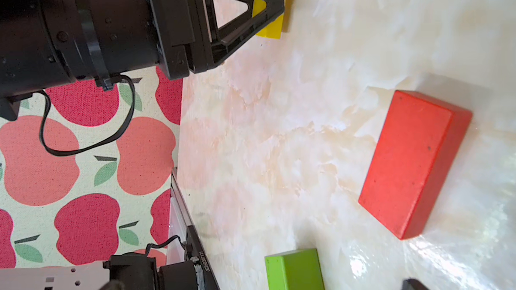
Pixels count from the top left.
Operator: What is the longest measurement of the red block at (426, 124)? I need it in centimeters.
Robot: 6.0 centimeters.
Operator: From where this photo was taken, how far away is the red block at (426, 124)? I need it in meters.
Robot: 0.122 meters.
